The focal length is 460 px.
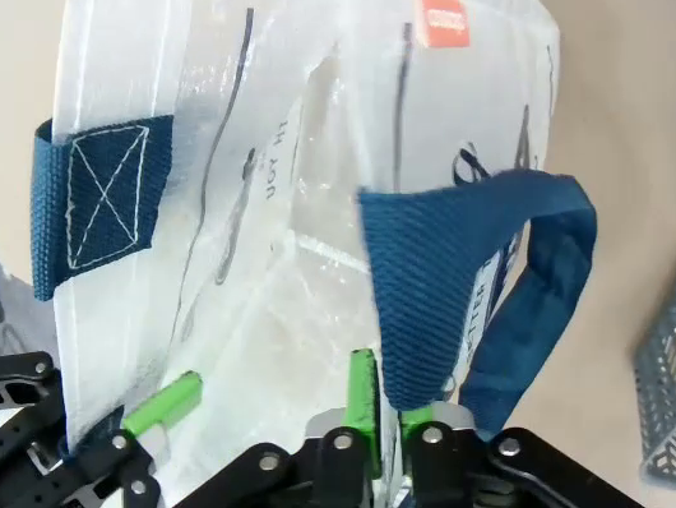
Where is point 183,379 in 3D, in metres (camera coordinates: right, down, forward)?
(-0.063, 0.051, 0.176)

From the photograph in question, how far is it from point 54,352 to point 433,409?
297.9 cm

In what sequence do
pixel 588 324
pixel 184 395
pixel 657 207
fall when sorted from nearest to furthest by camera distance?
pixel 184 395
pixel 657 207
pixel 588 324

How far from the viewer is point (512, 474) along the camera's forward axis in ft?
0.29

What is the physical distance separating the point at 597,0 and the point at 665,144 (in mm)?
115

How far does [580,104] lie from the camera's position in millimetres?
285

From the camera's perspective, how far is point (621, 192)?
30.1cm

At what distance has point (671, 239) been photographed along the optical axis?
30.1 centimetres

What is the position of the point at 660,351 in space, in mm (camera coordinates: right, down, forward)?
(260, 76, 304)

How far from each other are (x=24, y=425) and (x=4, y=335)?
3.41 meters

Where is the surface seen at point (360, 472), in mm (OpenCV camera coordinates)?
(5, 47, 92)

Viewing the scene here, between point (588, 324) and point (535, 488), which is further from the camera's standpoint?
point (588, 324)

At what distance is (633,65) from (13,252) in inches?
30.75

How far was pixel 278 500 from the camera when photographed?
0.09m

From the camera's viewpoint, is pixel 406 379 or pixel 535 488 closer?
pixel 535 488

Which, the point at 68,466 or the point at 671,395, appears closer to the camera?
the point at 68,466

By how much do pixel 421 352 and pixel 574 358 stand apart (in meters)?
0.34

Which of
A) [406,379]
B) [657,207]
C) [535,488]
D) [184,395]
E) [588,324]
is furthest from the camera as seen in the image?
[588,324]

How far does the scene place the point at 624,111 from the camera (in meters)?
0.28

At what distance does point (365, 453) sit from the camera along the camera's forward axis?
99 mm

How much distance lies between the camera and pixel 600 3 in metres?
0.25

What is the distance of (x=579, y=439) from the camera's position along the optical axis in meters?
0.42

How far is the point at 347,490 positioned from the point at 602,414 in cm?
42.0
